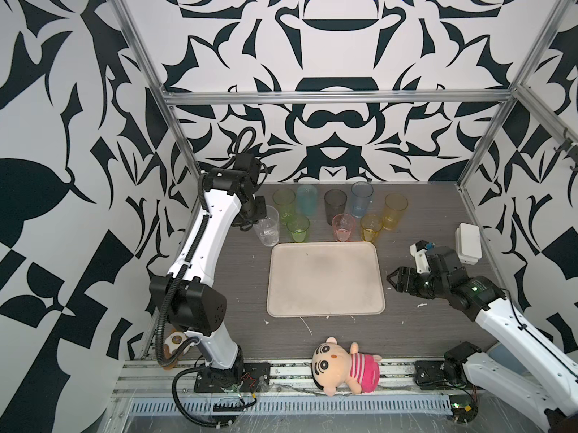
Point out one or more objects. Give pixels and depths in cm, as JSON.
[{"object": "tall green plastic cup", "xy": [284, 199], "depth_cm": 100.1}, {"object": "beige plastic tray", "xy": [324, 278], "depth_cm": 94.1}, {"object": "dark grey plastic cup", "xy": [335, 200], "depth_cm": 101.5}, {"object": "tall blue plastic cup", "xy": [361, 191], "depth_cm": 104.3}, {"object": "teal plastic cup", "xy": [306, 194], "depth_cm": 110.5}, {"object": "pink plastic cup", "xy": [344, 226], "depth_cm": 106.3}]
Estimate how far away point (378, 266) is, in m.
0.965
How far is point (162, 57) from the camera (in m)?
0.871
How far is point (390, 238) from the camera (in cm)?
106.2
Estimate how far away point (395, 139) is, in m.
1.122
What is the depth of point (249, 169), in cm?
63.3
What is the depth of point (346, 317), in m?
0.867
